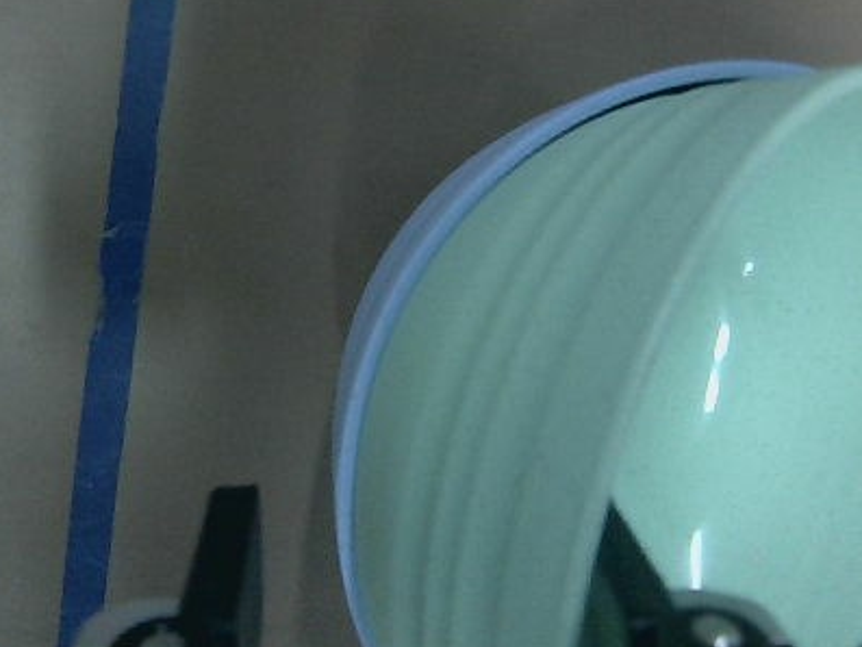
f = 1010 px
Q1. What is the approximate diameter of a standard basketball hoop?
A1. A standard basketball hoop has an inner diameter of approximately 18 inches, or about 46 centimetres.

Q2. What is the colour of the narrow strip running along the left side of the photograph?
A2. Dark blue

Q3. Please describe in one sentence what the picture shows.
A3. The picture shows a close view of a pale green bowl tilted inside a blue bowl, with dark gripper fingers at the lower edge, one of them reaching inside the green bowl.

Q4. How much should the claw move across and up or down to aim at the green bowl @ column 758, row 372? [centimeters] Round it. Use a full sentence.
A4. For a straight-on approach to the green bowl @ column 758, row 372, shift the end effector 9 centimetres right and 0 centimetres up.

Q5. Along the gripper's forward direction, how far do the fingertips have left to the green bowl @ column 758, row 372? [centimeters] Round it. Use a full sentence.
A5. Along the gripper's pointing direction, the green bowl @ column 758, row 372 lies ahead of the fingertips by 9 centimetres.

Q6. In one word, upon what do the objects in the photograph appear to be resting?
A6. Tabletop

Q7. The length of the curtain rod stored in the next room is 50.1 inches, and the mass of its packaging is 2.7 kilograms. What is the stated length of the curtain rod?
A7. The stated length of the curtain rod is 50.1 inches.

